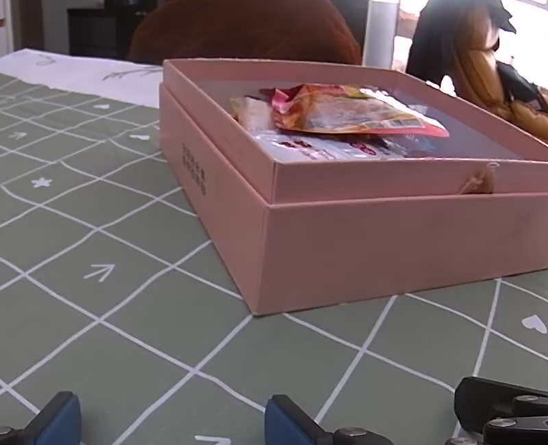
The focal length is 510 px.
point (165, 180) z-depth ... 32 cm
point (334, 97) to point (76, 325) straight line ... 20 cm
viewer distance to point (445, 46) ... 185 cm
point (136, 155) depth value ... 35 cm
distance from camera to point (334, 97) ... 31 cm
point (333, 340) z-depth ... 20 cm
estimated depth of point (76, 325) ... 19 cm
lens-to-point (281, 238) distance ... 19 cm
